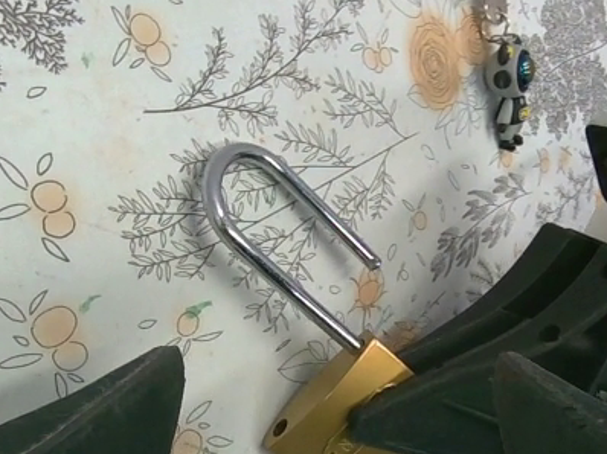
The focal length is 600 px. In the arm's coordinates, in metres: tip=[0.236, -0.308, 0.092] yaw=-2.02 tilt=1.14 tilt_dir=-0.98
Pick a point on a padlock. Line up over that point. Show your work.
Padlock: at (322, 416)
Going straight down, the gripper lands at: (178, 347)
Error right in the image ≈ 0.046 m
Error up in the image ≈ -0.026 m
Image right, in the arm's axes = (cos(yaw), sin(yaw)) = (cos(-2.02), sin(-2.02)) = (-0.434, -0.901)
Image up, in the arm's axes = (-sin(yaw), cos(yaw)) = (0.901, -0.434)
Move = error right * image right + error up * image up = 0.046 * (-0.434, -0.901) + (-0.026) * (0.901, -0.434) = (-0.043, -0.030) m
New position = tip + move = (0.236, -0.308) + (-0.043, -0.030) = (0.193, -0.338) m
Length of the move = sqrt((-0.043)^2 + (-0.030)^2) = 0.052 m
Lined up already (within 0.02 m)? 0.052 >= 0.02, so no
